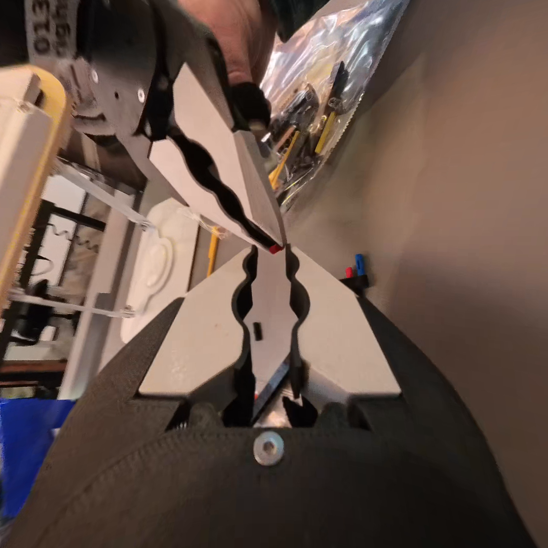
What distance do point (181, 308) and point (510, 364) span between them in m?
0.151

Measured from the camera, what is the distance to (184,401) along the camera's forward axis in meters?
0.062

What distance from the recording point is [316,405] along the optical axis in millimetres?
73

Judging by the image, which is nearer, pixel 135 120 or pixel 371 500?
pixel 371 500

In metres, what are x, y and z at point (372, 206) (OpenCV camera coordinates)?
(0.071, -0.049, 0.184)

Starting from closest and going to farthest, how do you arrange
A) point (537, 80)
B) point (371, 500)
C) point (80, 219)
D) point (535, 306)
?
point (371, 500)
point (535, 306)
point (537, 80)
point (80, 219)

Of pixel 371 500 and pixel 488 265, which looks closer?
pixel 371 500

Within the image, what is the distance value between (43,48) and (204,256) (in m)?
0.203

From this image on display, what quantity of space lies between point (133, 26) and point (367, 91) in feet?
0.574

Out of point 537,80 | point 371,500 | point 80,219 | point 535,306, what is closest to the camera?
point 371,500

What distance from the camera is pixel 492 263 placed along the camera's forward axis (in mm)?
133

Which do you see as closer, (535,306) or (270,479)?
(270,479)

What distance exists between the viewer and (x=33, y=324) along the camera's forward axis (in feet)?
6.191

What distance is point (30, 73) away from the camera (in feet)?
0.799

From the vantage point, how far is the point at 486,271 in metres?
0.134

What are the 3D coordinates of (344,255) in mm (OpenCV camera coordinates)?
(52, -14, 188)

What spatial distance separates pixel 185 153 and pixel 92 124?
41.2 cm

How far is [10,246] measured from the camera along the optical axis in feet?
0.703

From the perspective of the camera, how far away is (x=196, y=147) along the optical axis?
15.3 cm

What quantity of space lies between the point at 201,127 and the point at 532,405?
205mm

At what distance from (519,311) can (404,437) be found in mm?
114

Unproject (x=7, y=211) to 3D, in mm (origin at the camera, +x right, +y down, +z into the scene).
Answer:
(-228, -54, 211)

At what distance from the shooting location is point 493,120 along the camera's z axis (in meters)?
0.149
